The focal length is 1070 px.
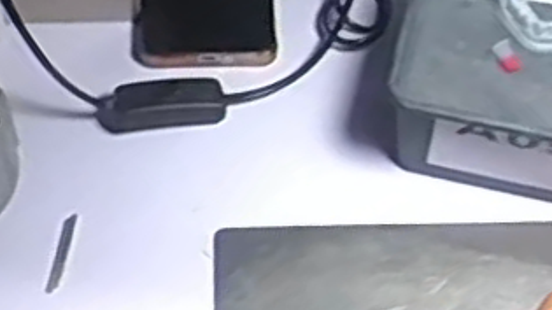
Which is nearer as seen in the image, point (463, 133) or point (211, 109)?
point (463, 133)

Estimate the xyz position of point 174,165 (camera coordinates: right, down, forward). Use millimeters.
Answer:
(-54, 6, 566)

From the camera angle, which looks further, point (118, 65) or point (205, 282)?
point (118, 65)

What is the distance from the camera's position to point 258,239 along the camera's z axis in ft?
1.772

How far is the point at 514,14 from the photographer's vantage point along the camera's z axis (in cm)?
62.9

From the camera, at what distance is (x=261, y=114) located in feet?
1.925

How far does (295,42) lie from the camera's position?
0.613 m

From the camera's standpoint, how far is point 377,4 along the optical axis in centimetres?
64.7

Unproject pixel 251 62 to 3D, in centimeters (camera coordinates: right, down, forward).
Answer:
(-1.4, -5.2, 60.4)

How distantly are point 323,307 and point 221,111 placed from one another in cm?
12.9

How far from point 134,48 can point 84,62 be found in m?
0.031

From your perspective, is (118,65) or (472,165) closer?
(472,165)

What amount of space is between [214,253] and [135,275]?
41mm

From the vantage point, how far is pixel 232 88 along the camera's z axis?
58.6 cm

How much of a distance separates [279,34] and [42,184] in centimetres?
16.2

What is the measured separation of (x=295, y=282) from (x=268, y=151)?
95mm

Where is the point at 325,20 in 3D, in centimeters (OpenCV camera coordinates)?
(2.9, -7.9, 62.8)

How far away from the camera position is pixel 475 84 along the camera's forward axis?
603 mm

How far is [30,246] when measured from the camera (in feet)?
1.742

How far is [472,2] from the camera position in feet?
2.131

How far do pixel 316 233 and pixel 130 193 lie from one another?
0.099m
